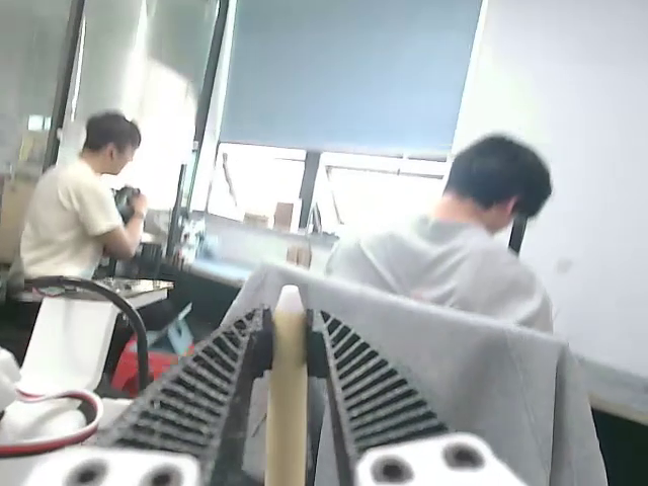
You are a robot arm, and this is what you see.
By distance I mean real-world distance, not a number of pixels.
Measured point to point, the spot at pixel 183,86 and the spot at pixel 580,227 are 2.26 m apart.
The distance between the lens and the spot at pixel 183,86 is 2.78 m.
The camera is separated from the spot at pixel 559,107 by 1.78 m.
From the viewpoint of this photo, the spot at pixel 403,109 is 2.14 m away.
